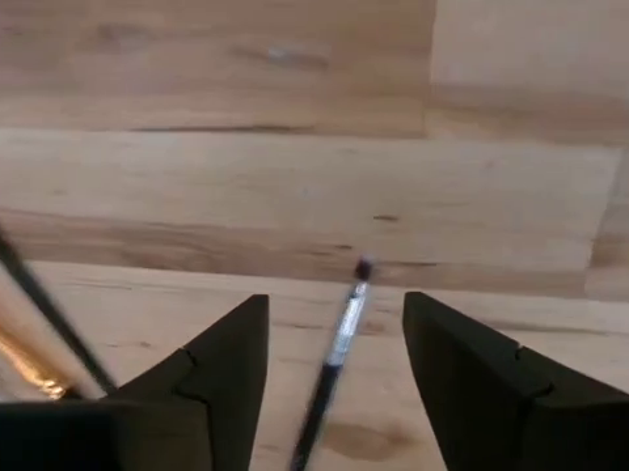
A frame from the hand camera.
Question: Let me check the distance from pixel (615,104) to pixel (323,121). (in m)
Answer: That's roughly 0.072 m.

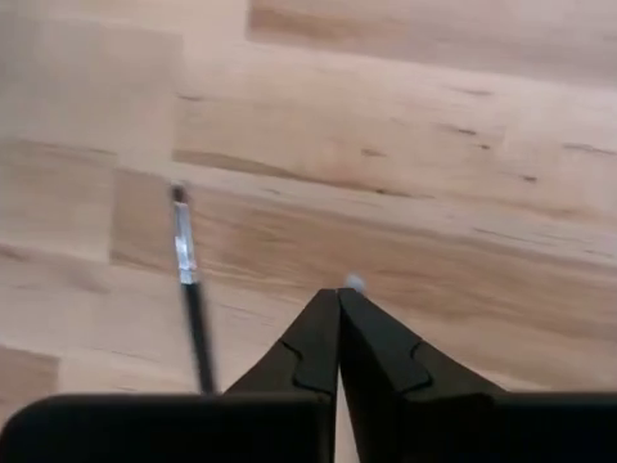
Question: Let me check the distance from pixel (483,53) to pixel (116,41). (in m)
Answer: That's roughly 0.134 m.

